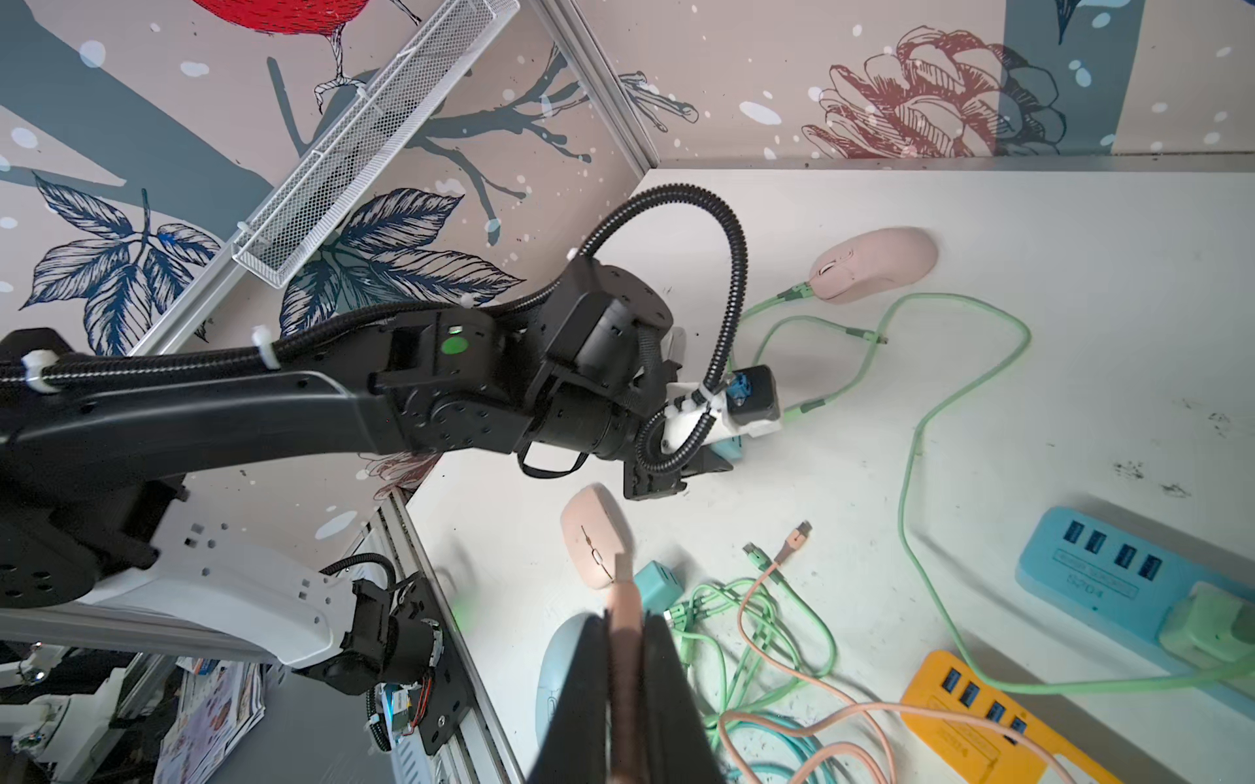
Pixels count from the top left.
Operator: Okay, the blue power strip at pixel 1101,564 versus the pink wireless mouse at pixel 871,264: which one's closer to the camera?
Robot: It's the blue power strip.
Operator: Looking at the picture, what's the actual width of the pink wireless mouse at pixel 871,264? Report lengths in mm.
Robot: Close to 55 millimeters.
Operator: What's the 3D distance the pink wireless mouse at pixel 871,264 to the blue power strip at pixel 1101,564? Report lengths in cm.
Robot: Roughly 26.9 centimeters.
